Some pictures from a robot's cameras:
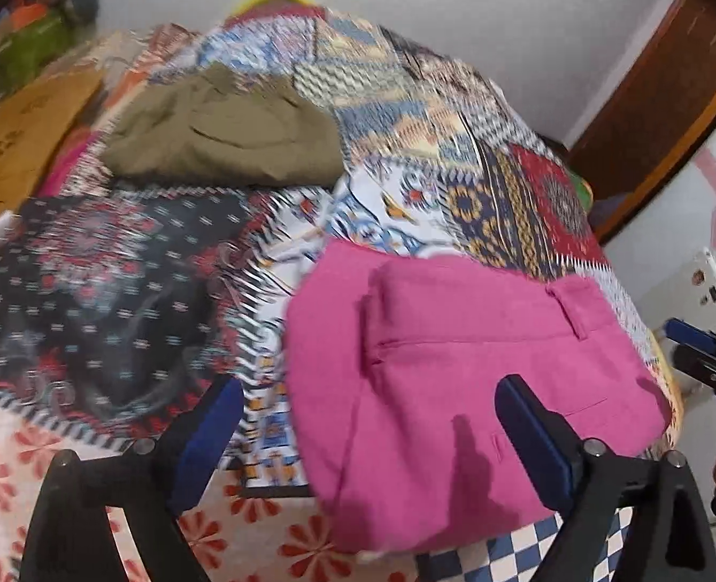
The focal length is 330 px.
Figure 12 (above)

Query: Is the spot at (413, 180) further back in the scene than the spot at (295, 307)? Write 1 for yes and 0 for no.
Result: 1
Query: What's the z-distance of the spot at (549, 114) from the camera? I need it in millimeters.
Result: 1770
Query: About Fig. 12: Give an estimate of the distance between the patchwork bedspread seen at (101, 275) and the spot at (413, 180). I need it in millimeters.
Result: 297
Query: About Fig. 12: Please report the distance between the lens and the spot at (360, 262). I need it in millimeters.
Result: 216
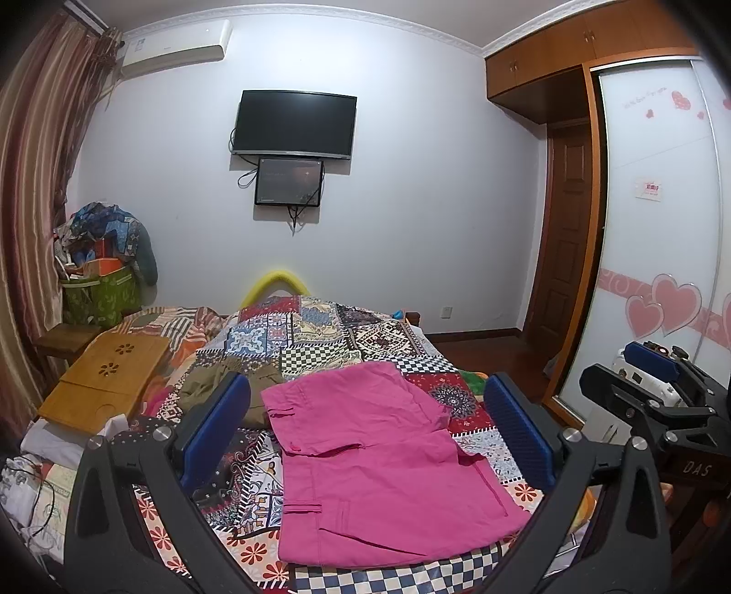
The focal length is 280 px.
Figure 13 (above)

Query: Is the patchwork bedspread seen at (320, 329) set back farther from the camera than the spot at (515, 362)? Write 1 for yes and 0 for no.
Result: 0
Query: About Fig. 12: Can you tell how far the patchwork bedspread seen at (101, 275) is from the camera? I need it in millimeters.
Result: 173
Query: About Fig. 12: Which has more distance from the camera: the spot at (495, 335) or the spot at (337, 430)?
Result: spot at (495, 335)
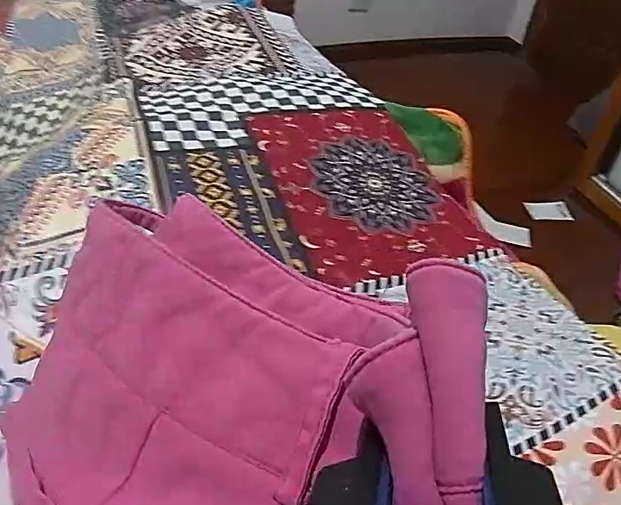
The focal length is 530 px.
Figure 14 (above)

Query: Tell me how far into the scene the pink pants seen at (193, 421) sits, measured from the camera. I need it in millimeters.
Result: 163
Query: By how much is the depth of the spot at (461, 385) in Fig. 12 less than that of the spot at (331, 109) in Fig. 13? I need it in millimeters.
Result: 1312
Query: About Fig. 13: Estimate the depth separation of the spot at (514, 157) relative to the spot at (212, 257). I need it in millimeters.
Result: 343
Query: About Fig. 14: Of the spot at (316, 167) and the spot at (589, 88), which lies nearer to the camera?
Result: spot at (316, 167)
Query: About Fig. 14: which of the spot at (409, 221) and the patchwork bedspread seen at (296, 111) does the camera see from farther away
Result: patchwork bedspread seen at (296, 111)
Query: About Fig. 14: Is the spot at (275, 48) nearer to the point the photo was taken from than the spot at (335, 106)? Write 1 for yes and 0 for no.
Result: 0
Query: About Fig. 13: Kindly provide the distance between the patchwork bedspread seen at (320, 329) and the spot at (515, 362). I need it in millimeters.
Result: 1719
